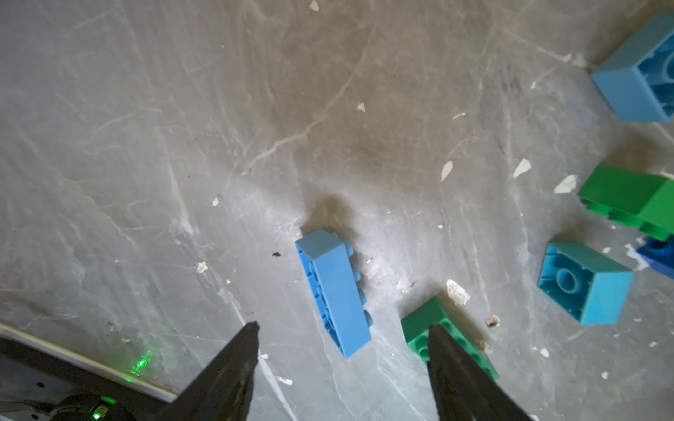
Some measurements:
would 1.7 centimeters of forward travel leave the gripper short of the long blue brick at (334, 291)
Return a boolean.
true
